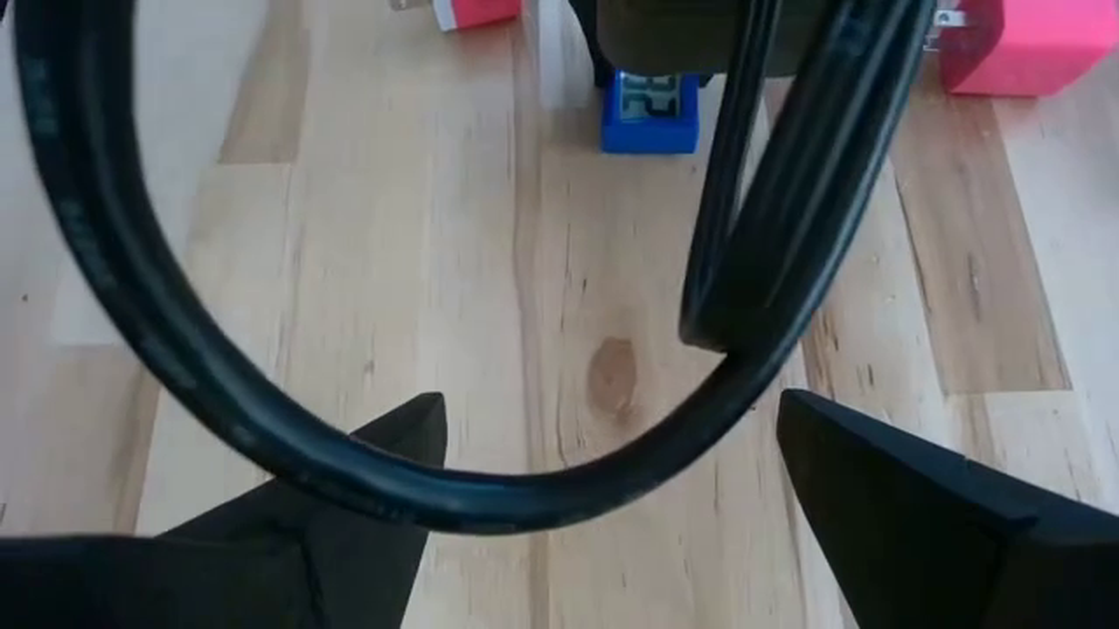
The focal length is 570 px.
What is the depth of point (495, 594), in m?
0.17
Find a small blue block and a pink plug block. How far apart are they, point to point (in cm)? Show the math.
Small blue block: pixel (651, 107), depth ≈ 21.1 cm
Pink plug block: pixel (1027, 46), depth ≈ 19.3 cm
Difference in the image plane ≈ 12.8 cm
Depth difference = 21.1 − 19.3 = 1.8 cm
Distance = √(difference in the image plane² + depth difference²) = √(12.8² + 1.8²) = 12.9 cm
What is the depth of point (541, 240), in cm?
20.7
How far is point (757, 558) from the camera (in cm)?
17.6
